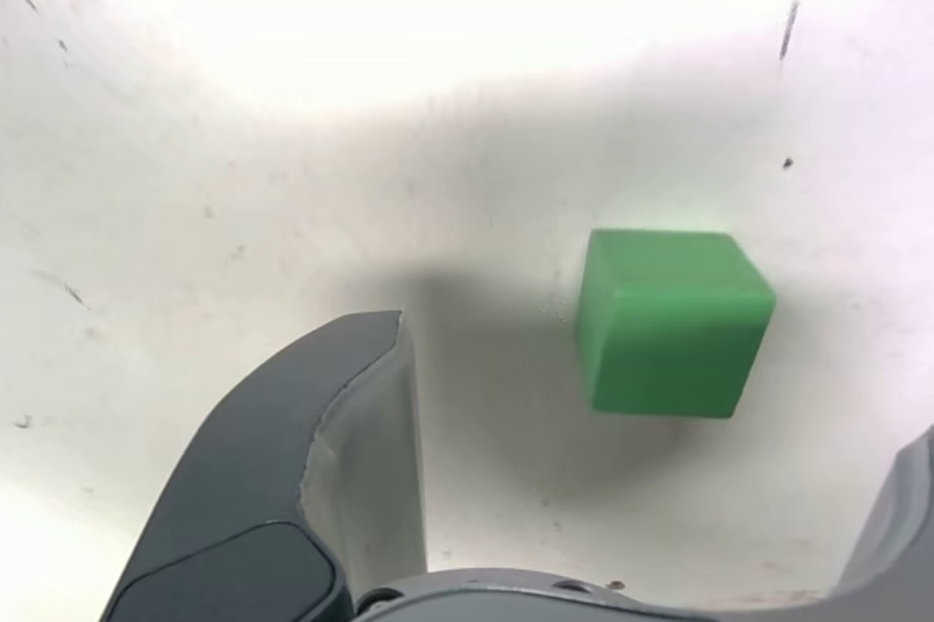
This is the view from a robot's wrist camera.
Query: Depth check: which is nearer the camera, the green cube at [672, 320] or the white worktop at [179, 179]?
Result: The green cube.
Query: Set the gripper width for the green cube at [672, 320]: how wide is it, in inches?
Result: Approximately 2.0 inches.
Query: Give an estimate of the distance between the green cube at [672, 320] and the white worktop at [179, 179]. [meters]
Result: Approximately 0.148 meters.
